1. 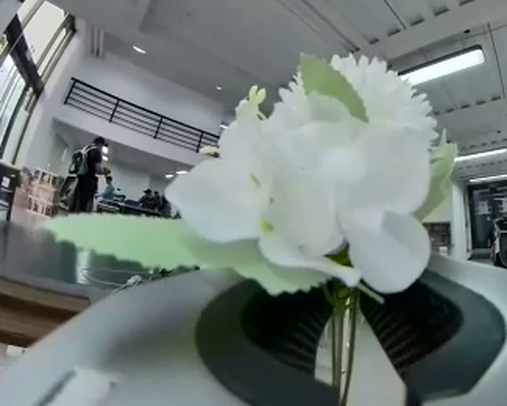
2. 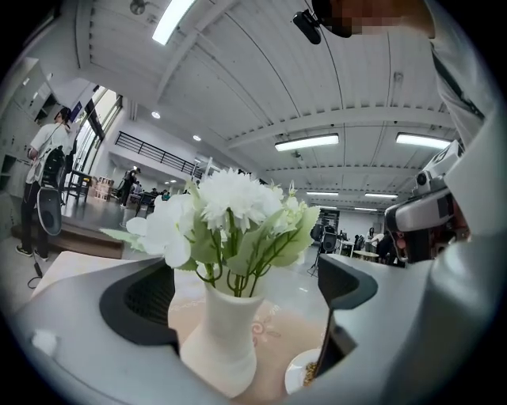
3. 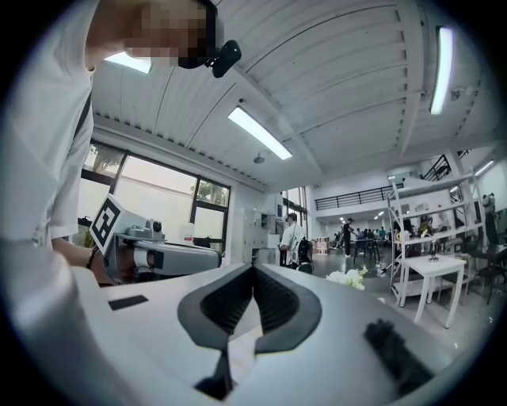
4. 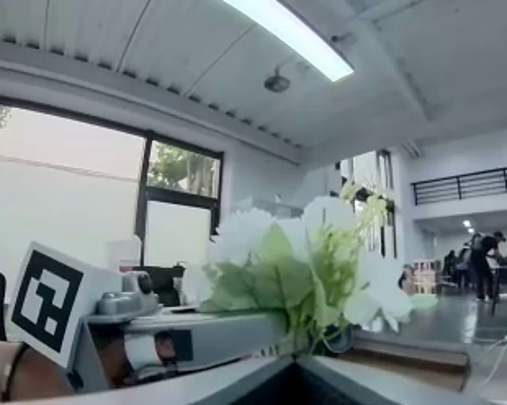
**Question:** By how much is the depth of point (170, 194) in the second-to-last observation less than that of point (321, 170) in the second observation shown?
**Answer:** 97 cm

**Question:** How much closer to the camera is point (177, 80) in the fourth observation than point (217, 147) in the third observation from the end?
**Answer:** 48 cm

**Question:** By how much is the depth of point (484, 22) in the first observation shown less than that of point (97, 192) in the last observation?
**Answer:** 161 cm

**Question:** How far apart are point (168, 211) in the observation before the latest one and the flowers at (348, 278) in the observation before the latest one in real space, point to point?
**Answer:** 292 cm

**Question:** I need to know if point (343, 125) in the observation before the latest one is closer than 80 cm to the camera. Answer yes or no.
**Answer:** No

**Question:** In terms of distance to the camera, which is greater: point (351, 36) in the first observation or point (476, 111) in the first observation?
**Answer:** Point (476, 111) in the first observation

